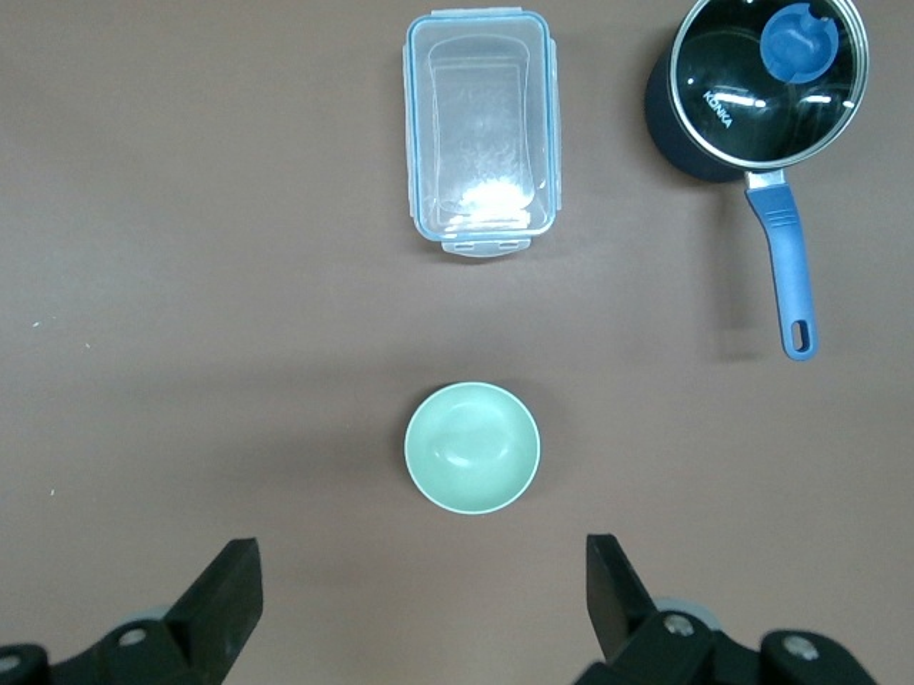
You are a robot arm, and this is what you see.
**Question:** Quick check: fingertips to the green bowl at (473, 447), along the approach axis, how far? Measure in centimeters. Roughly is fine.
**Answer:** 41 cm forward.

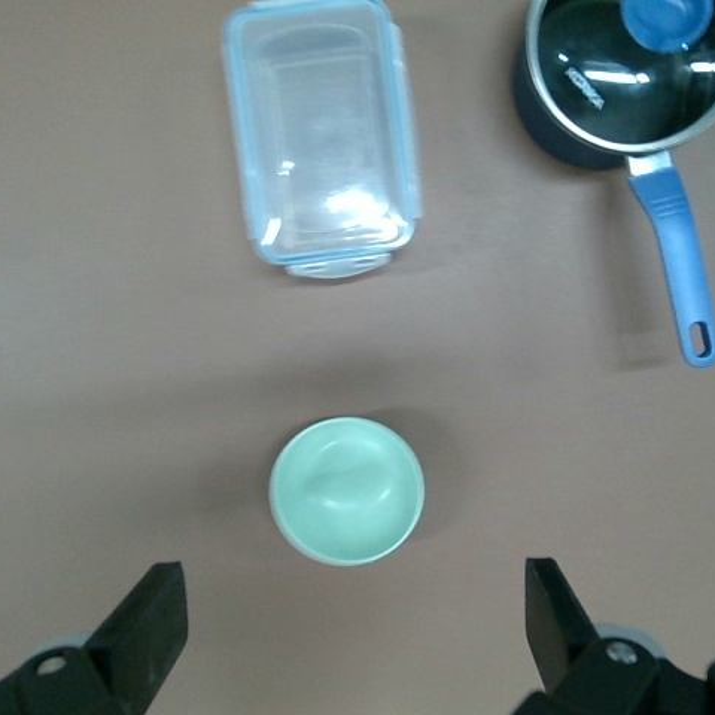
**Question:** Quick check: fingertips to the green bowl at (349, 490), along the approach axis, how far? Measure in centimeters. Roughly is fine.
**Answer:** 37 cm forward.

